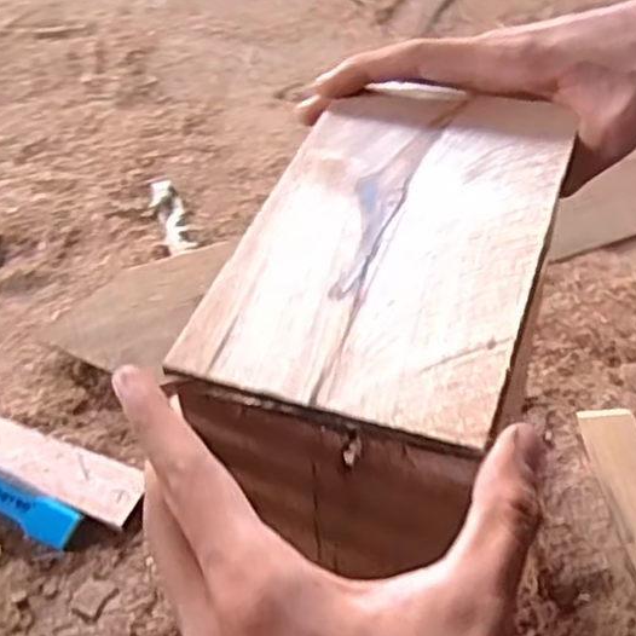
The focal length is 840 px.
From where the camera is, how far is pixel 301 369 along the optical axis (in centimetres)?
28.9

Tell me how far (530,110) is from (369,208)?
99 mm

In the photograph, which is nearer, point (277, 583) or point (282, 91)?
point (277, 583)

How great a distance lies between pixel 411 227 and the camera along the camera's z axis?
1.096 ft

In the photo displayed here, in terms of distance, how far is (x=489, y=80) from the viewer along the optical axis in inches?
14.89

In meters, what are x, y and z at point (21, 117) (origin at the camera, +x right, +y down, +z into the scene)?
(-0.293, -0.198, 0.838)

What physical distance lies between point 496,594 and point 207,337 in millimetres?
132

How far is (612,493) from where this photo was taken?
20.35 inches

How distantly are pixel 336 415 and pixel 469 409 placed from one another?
0.142ft

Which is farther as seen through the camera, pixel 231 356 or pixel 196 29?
pixel 196 29

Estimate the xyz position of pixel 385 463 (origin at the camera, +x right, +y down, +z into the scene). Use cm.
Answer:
(2.3, 5.0, 29.1)

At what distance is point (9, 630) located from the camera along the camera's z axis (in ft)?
1.56

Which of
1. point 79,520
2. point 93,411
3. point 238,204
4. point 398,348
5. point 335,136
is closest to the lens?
point 398,348

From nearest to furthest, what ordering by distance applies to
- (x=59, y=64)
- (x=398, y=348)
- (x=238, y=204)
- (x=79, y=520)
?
(x=398, y=348), (x=79, y=520), (x=238, y=204), (x=59, y=64)

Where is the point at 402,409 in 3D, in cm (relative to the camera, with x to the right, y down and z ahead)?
(2.7, 3.0, 27.6)

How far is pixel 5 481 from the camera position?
515mm

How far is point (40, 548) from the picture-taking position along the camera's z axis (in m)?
0.51

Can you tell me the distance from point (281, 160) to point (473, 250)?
17.90 inches

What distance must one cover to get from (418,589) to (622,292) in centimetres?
44.3

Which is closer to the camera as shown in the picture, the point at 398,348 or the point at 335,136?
the point at 398,348

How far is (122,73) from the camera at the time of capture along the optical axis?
2.834 ft

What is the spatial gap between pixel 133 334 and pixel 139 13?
1.716ft

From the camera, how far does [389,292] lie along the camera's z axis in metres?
0.31
